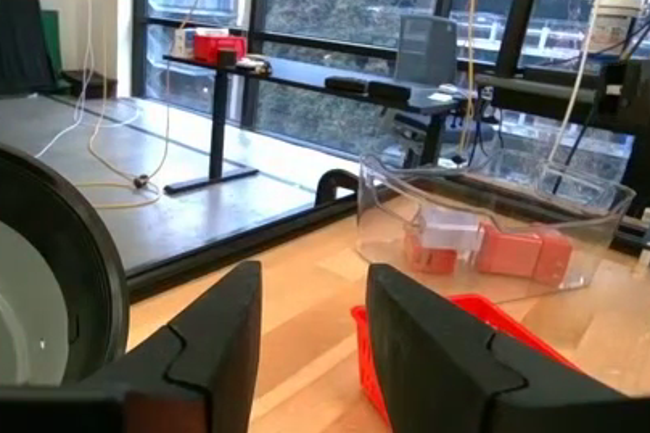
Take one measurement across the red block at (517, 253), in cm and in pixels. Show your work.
Real size ≈ 5.7 cm
Edge pixels: (481, 247), (538, 257)
Apparent size = √((538 - 481)² + (257 - 247)²) = 58 px
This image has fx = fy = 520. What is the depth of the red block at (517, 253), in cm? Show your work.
Distance = focal length · real size / apparent size = 520 · 5.7 / 58 = 51.1 cm
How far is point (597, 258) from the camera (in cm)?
53.7
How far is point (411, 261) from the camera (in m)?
0.533
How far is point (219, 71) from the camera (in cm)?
273.3
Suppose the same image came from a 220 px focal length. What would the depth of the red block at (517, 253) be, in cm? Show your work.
Distance = focal length · real size / apparent size = 220 · 5.7 / 58 = 21.6 cm
